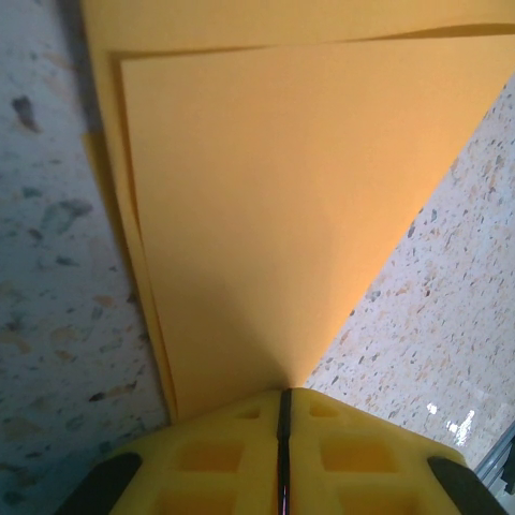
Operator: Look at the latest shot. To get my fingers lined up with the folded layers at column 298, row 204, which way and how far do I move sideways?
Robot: It comes to 0.1 in right.
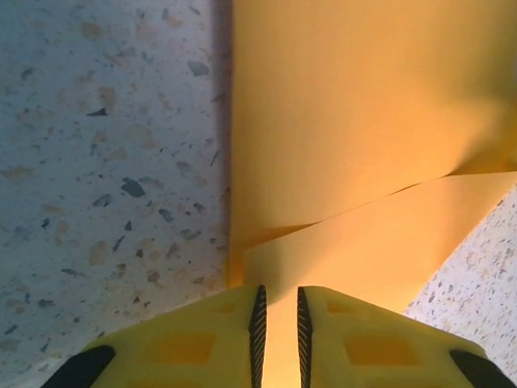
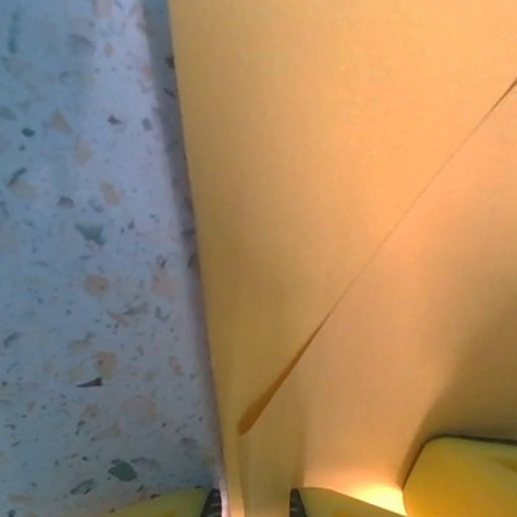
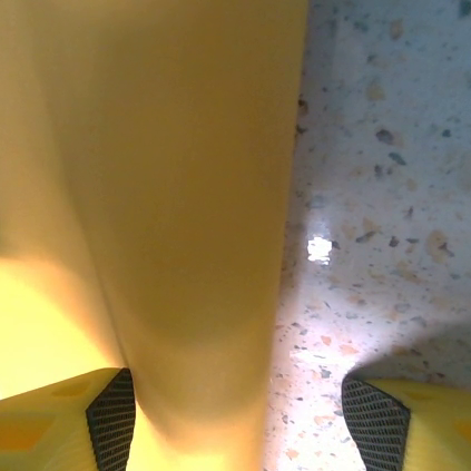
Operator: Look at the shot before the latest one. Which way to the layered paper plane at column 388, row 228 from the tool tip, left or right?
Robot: The layered paper plane at column 388, row 228? right.
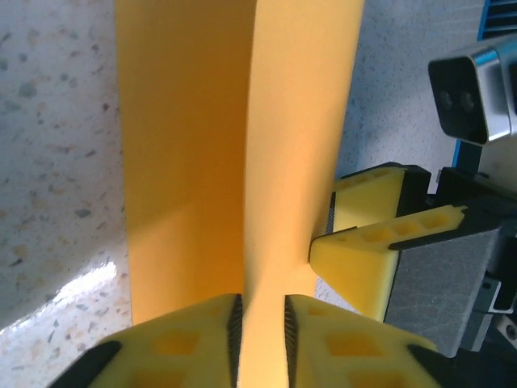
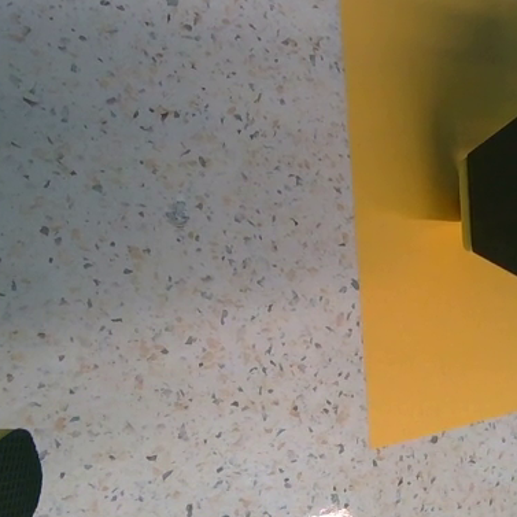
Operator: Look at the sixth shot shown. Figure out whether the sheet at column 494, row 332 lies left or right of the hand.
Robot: Pretty sure it's right.
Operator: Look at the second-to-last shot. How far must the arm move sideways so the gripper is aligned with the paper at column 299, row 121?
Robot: Roughly 0.4 in right.
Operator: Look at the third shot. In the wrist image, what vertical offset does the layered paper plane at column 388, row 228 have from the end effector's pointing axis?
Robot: Go 1.9 in up.
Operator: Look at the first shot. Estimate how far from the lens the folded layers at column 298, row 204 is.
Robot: Maybe 2.9 in.
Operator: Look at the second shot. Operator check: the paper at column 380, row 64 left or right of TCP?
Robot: Right, I think.
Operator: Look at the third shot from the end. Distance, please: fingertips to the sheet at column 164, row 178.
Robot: Approximately 1.9 in.
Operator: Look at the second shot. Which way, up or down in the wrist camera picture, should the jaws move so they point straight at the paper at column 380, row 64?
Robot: Up, as the camera sees it.
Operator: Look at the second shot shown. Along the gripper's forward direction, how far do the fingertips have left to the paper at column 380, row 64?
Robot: 1.1 in more.
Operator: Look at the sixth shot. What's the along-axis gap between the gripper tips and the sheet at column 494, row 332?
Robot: 5.2 in forward.
